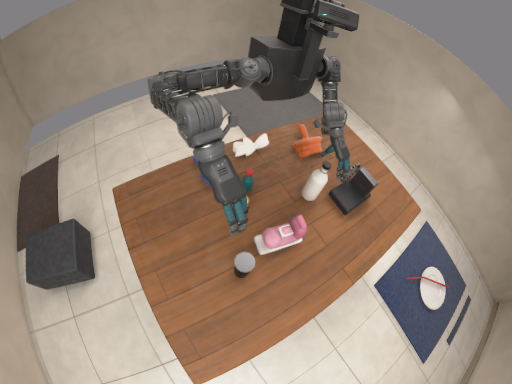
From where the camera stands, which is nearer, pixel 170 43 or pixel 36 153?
pixel 36 153

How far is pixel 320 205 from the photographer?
1136mm

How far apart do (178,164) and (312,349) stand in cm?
163.9

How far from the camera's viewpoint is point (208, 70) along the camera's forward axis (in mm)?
650

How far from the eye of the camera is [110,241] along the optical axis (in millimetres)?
1571

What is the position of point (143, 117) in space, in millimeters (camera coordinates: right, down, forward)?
(-1432, -948, 2418)

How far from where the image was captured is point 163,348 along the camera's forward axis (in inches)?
47.77

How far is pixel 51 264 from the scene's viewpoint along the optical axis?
1.08 metres

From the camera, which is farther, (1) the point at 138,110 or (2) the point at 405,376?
(1) the point at 138,110

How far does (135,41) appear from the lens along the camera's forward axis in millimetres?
2353

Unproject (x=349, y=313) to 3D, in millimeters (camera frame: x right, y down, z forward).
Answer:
(792, 1029, 1537)

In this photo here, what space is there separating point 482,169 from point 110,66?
530.3 centimetres

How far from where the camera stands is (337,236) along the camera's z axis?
3.443 ft

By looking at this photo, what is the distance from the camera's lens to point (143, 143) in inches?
86.22

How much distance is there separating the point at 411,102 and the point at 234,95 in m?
2.46

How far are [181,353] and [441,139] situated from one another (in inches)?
130.03

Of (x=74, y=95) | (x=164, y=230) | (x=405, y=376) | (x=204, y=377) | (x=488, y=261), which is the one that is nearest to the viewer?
(x=204, y=377)

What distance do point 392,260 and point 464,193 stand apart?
60.20 inches

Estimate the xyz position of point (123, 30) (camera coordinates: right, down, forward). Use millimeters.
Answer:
(-1886, -2298, 2099)

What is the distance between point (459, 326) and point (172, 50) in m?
5.63

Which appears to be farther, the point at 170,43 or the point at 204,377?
the point at 170,43

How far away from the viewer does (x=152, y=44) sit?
8.388 ft

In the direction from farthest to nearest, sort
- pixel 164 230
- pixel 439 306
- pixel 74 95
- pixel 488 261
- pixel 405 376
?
pixel 74 95
pixel 488 261
pixel 439 306
pixel 405 376
pixel 164 230
